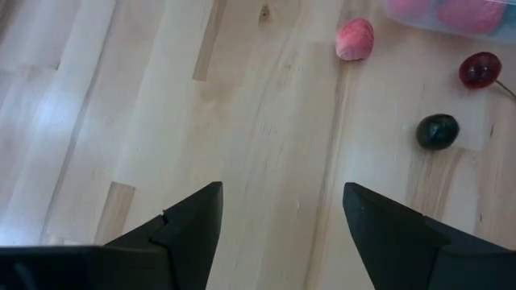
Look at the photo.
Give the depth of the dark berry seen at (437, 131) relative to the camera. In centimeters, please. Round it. 17 centimeters
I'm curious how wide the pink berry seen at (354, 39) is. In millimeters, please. 26 millimeters
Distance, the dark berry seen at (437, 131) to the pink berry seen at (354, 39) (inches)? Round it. 3 inches
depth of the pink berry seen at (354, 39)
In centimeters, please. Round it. 18 centimeters
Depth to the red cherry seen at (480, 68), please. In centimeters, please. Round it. 17 centimeters
